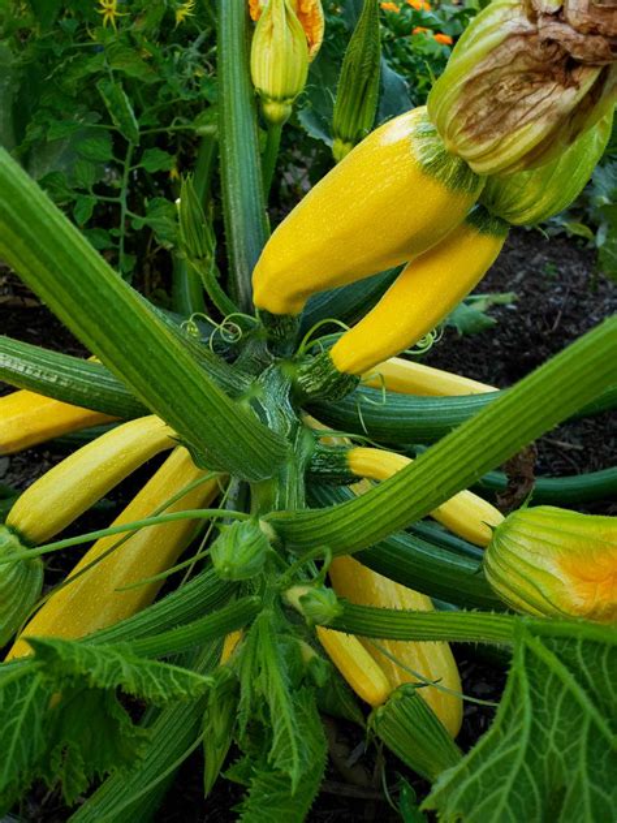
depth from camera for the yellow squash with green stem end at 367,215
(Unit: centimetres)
About 94.6 centimetres
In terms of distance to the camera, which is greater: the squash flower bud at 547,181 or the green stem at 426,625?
The squash flower bud
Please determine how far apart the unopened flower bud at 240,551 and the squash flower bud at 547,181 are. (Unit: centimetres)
About 32.7 centimetres
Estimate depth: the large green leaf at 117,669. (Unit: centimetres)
About 73.8 centimetres
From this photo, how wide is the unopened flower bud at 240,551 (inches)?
About 1.1 inches
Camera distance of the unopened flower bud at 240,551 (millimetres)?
About 801 millimetres
